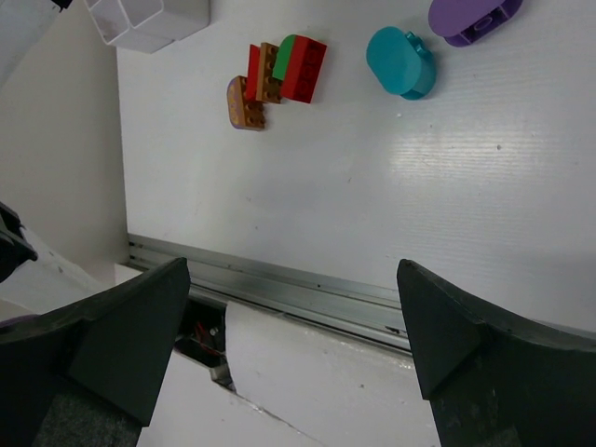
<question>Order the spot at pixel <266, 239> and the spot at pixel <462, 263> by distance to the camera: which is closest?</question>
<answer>For the spot at pixel <266, 239> versus the spot at pixel <462, 263>, closer to the camera is the spot at pixel <462, 263>.</answer>
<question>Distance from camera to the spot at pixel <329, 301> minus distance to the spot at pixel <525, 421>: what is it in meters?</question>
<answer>The offset in depth of the spot at pixel <329, 301> relative to the spot at pixel <525, 421> is 0.366 m.</answer>
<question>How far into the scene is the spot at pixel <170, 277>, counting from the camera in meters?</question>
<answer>Measured from the camera, the spot at pixel <170, 277> is 0.131 m away.</answer>
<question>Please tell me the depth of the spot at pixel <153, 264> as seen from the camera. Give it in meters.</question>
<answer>The distance from the camera to the spot at pixel <153, 264> is 0.727 m.</answer>
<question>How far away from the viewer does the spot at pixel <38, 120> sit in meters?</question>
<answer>The depth of the spot at pixel <38, 120> is 0.674 m.</answer>
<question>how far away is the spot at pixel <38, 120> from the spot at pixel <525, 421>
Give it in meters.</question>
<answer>The Euclidean distance from the spot at pixel <525, 421> to the spot at pixel <38, 120> measures 0.843 m.</answer>
